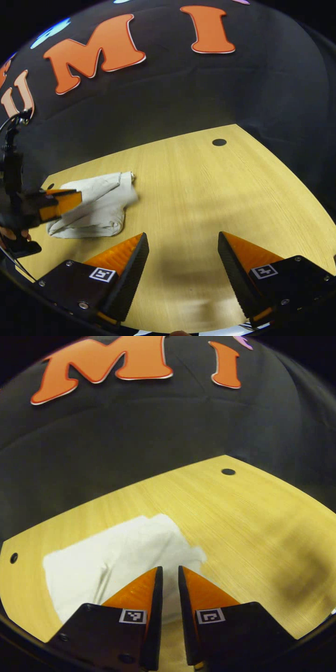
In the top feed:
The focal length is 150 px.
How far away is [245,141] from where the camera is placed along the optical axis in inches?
19.84

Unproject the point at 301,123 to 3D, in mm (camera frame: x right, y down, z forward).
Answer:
(455, -182, 338)

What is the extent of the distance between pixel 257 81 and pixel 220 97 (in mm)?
193

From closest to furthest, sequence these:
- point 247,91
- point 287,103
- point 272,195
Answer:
point 272,195 < point 287,103 < point 247,91

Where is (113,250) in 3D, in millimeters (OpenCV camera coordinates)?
(-50, 81, 106)

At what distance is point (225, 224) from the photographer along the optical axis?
27.9 cm

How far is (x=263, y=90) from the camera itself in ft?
1.475

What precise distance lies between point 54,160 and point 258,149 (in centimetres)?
96.7

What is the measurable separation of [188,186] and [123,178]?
206 millimetres

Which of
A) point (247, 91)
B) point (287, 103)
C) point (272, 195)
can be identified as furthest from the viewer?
point (247, 91)

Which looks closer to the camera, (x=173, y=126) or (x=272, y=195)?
(x=272, y=195)

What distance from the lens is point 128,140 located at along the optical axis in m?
0.636

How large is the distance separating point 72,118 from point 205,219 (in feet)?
2.119

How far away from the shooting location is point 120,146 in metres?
0.657

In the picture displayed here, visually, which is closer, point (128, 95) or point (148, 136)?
point (128, 95)

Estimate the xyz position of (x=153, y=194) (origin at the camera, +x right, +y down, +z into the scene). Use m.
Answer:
(-0.040, 0.085, 0.413)

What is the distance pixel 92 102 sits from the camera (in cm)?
47.9

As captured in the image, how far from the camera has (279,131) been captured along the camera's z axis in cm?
44.8

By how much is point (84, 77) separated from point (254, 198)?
70.1 centimetres

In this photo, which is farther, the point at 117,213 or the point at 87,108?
the point at 87,108

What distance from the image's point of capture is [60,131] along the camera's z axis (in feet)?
1.779

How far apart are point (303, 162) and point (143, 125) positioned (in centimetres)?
66.1

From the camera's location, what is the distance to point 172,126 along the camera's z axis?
0.609 meters
